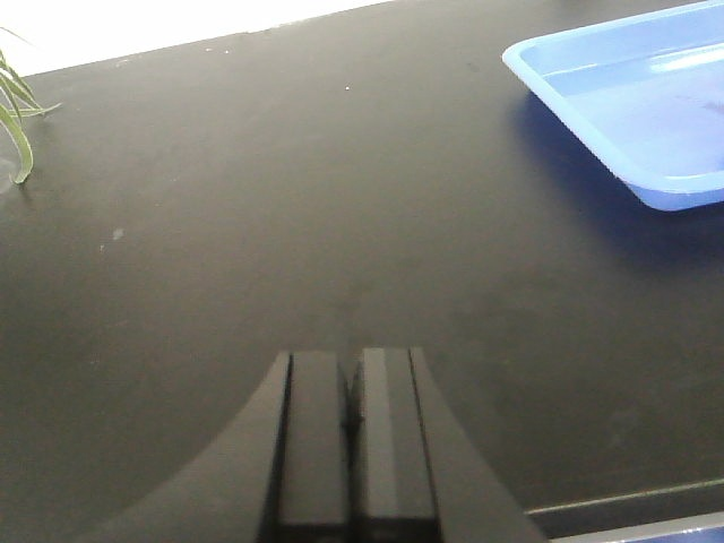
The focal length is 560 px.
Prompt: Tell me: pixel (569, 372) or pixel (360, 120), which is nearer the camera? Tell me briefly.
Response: Closer: pixel (569, 372)

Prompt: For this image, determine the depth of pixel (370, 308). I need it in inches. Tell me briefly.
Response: Roughly 12.2in from the viewpoint.

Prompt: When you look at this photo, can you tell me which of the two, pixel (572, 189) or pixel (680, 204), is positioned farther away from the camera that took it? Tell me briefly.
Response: Farther: pixel (572, 189)

